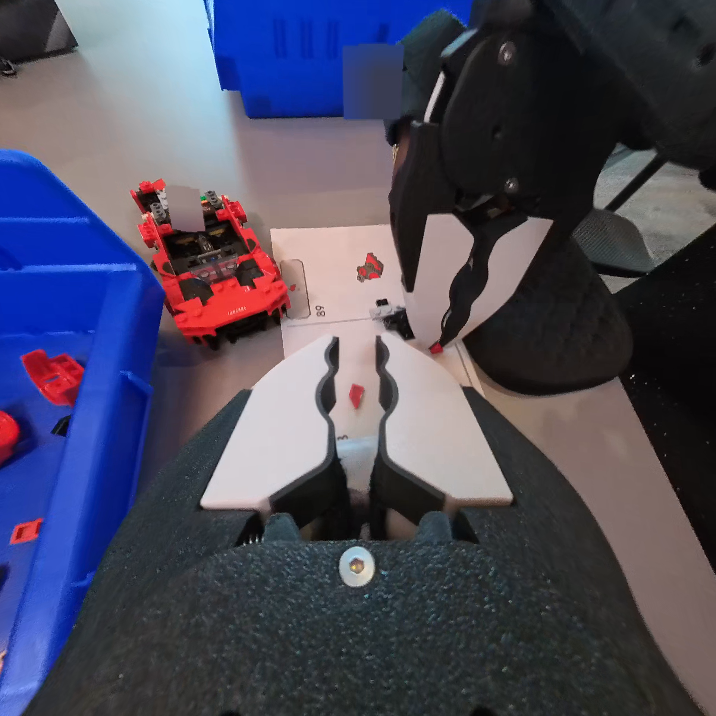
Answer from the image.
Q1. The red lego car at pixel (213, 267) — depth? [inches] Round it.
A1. 7 inches.

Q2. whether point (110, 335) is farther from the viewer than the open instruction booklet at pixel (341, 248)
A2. No.

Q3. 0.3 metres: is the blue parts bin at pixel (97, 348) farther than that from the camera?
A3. No.

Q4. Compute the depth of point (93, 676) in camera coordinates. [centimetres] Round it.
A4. 4 centimetres.

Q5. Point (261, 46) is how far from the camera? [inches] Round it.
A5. 10 inches.

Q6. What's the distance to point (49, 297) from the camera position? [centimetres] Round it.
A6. 16 centimetres.

